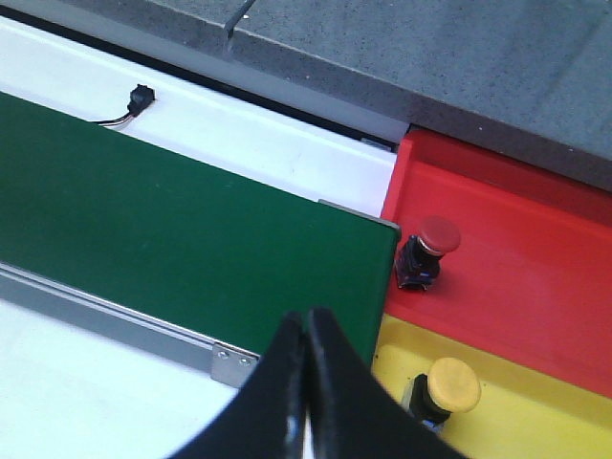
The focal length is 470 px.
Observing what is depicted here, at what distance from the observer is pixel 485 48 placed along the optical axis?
1.927 ft

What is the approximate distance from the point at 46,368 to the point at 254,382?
347 mm

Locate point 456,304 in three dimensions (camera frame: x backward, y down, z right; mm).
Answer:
(-458, 83, 149)

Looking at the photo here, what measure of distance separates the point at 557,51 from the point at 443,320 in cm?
41.0

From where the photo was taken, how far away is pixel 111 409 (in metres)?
0.353

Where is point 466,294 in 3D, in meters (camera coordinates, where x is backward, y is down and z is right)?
(-0.469, 0.075, 0.162)

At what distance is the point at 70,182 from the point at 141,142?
69mm

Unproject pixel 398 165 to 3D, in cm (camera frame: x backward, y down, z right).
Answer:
(-52.1, -5.8, 10.5)

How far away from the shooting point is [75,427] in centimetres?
34.2

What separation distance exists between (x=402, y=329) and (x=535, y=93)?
0.329m

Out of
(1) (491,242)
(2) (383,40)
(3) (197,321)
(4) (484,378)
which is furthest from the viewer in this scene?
(2) (383,40)

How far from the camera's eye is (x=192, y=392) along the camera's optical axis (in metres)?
0.371

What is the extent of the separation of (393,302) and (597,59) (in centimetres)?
45.6

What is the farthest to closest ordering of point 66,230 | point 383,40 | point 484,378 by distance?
point 383,40 → point 484,378 → point 66,230

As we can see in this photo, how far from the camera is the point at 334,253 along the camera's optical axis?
0.389 m

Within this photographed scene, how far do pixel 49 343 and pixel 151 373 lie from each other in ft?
0.273

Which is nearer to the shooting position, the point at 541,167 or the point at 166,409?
the point at 166,409

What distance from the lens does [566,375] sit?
397 millimetres

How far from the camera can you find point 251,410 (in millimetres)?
73

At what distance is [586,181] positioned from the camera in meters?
0.519

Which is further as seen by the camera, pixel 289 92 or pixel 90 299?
pixel 289 92

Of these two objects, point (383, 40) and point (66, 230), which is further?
point (383, 40)

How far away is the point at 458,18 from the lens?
622 millimetres
